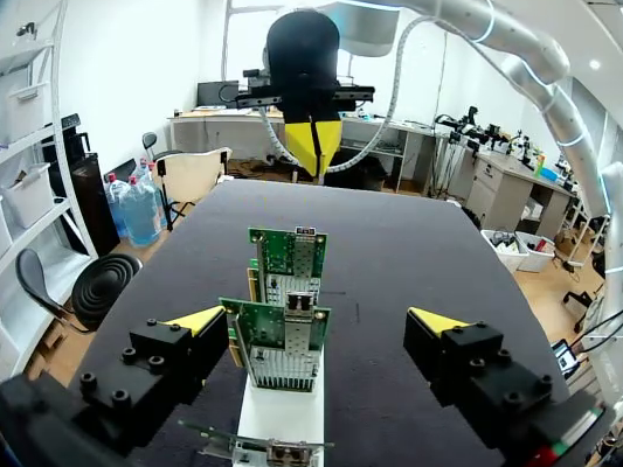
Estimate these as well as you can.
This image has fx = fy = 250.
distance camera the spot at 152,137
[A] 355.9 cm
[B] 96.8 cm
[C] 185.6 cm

C

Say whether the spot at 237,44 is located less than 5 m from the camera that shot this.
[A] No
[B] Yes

B

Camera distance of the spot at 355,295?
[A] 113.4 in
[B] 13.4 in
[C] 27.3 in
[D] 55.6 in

B

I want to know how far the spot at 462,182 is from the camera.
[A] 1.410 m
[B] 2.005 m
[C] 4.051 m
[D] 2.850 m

B

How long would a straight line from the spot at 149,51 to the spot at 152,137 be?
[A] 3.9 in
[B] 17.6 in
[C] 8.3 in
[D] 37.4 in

D

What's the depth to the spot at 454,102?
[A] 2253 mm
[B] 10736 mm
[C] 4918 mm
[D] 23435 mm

A

